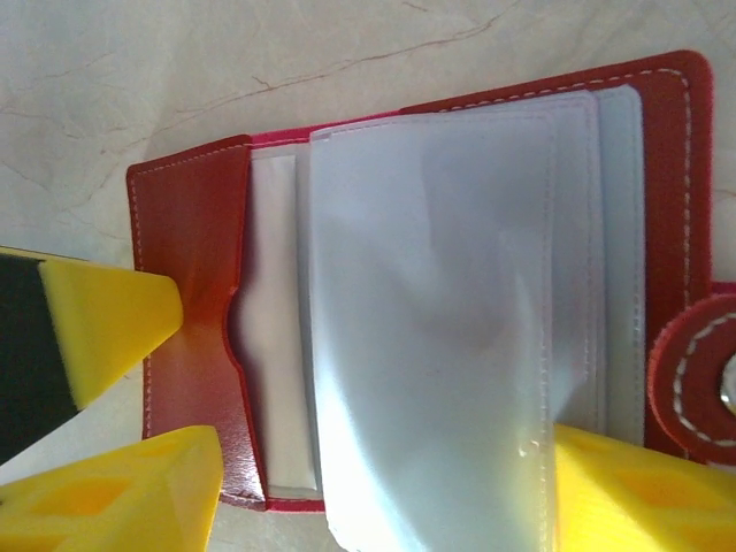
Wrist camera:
Estimate the distance from the camera to pixel column 104, row 286.

10.9 cm.

What distance is there between pixel column 446, row 378 and pixel column 285, row 206?

6.0 cm.

i need the depth for pixel column 340, row 52

11.5 cm.

ok so pixel column 585, row 115 and pixel column 285, row 206, which one is further away from the camera in this shot

Pixel column 285, row 206.

